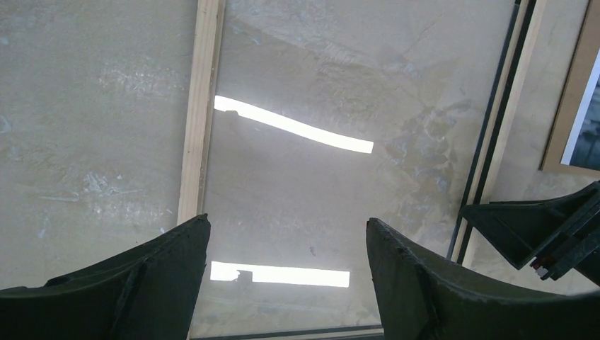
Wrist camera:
estimated 3D distance, the spot at pixel x=459, y=226 to the glossy pane seen at x=283, y=184	233 millimeters
shallower of the spot at pixel x=182, y=143 and the spot at pixel x=460, y=285	The spot at pixel x=460, y=285
d(the spot at pixel x=460, y=285, the spot at pixel x=172, y=235)	94 millimeters
the glossy pane seen at x=283, y=184 depth (from camera)	293 millimeters
distance camera to the spot at pixel x=459, y=226	373 millimeters
more distant of the spot at pixel x=312, y=47 / the spot at pixel x=172, y=235	The spot at pixel x=312, y=47
camera range to the spot at pixel x=307, y=46	270 millimeters
